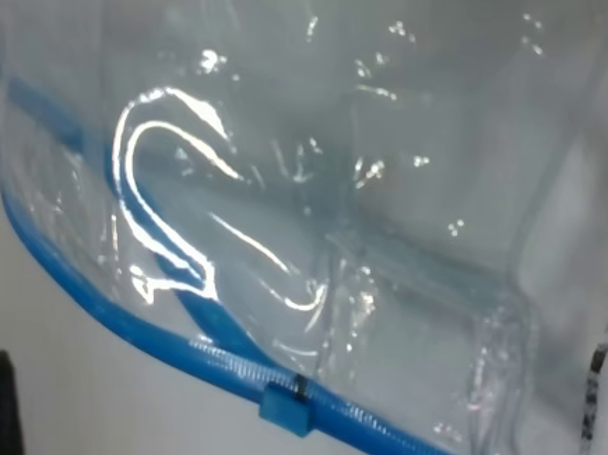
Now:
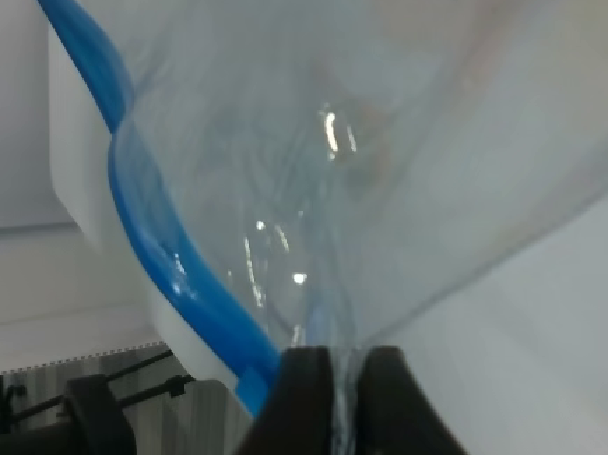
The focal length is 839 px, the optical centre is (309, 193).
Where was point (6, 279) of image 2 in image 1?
out of view
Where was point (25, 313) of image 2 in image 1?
out of view
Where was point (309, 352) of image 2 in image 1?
on the gripper
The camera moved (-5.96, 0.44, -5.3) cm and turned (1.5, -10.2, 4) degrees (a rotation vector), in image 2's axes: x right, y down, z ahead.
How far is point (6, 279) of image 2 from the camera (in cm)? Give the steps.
Same point in image 1: out of view, so can't triangulate
Depth ≈ 141.5 cm
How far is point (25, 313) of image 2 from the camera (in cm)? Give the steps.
Same point in image 1: out of view, so can't triangulate
Depth ≈ 145.9 cm
